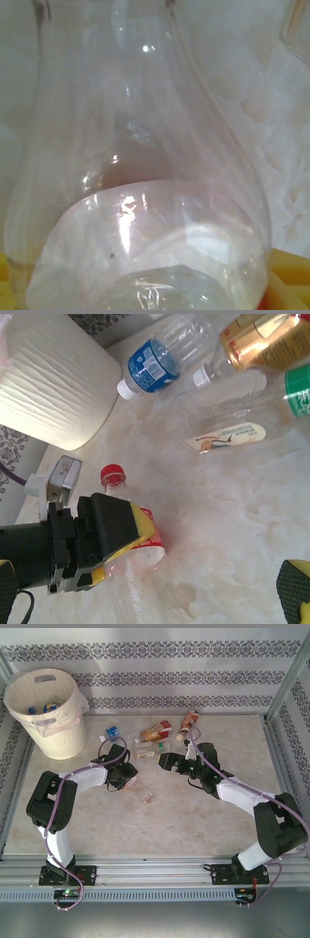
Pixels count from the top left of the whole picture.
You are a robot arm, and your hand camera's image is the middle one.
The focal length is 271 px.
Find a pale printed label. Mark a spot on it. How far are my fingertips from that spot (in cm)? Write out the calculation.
Where the fingertips would meet: at (148, 573), depth ≈ 9.3 cm
Pale printed label: at (225, 433), depth ≈ 25.2 cm
Forward = object depth - fingertip depth = 25.2 - 9.3 = 15.9 cm
Right of the fingertips ≈ 7.3 cm
Down from the fingertips ≈ -7.1 cm
Total distance = sqrt(forward^2 + right^2 + down^2) = sqrt(15.9^2 + 7.3^2 + (-7.1)^2) = 18.9 cm
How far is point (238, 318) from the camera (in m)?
0.256
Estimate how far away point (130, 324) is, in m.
0.558
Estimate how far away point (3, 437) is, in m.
0.671
